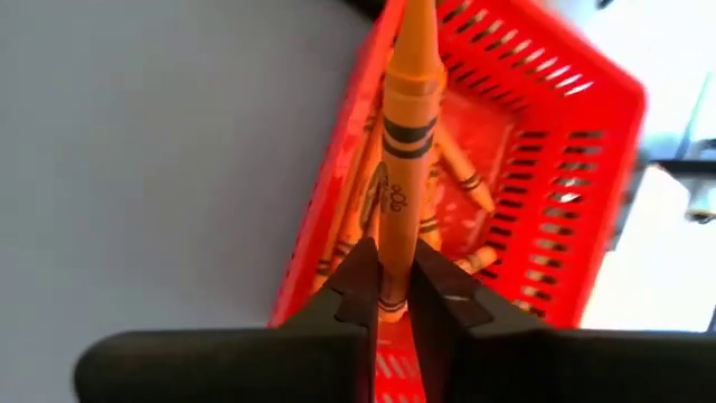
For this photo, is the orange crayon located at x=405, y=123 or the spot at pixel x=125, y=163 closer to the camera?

The orange crayon located at x=405, y=123 is in front.

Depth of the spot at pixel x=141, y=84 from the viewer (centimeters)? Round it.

I'd estimate 12 centimeters.

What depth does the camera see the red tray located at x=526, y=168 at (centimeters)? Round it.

Maybe 17 centimeters.

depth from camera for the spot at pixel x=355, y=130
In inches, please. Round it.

The depth is 4 inches.

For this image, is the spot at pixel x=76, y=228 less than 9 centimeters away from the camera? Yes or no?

No.

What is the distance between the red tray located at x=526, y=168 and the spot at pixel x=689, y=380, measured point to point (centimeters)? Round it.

15 centimeters or so.

